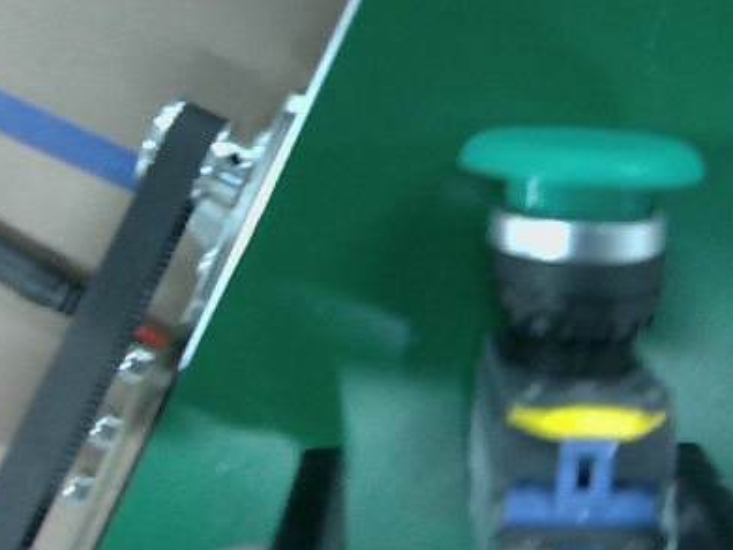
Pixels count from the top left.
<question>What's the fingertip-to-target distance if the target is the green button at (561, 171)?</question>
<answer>roughly 61 mm</answer>
